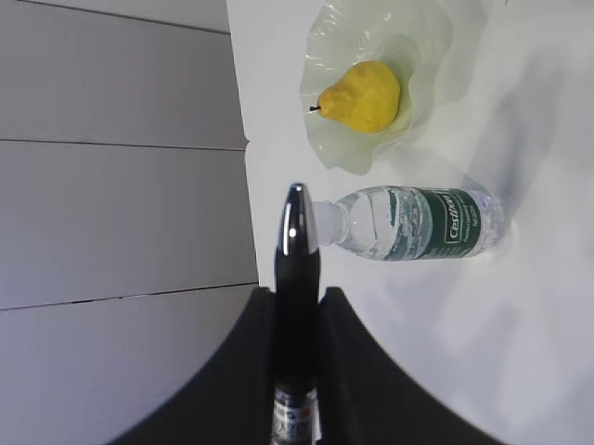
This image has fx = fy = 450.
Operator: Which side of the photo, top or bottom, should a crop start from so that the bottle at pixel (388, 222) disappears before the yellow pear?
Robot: Bottom.
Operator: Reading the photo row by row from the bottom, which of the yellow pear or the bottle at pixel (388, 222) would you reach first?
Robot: The bottle.
